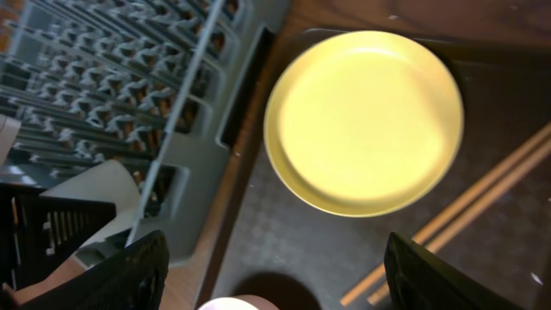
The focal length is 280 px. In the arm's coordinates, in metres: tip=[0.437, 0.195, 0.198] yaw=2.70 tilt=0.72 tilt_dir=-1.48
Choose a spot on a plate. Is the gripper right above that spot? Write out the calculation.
Plate: at (364, 117)
Going straight down, the gripper lands at: (355, 221)
Gap right in the image ~ 0.013 m
Gap up in the image ~ 0.105 m
Image right, in the arm's axes = (cos(yaw), sin(yaw)) = (cos(2.70), sin(2.70)) = (-0.904, 0.427)
Image up, in the arm's axes = (-sin(yaw), cos(yaw)) = (-0.427, -0.904)
Move = gap right * image right + gap up * image up = 0.013 * (-0.904, 0.427) + 0.105 * (-0.427, -0.904) = (-0.057, -0.089) m
Goal = tip + move = (0.437, 0.195) + (-0.057, -0.089) = (0.380, 0.106) m
Distance to move = sqrt((-0.057)**2 + (-0.089)**2) = 0.106 m
Lined up (within 0.02 m)? 0.106 >= 0.02, so no
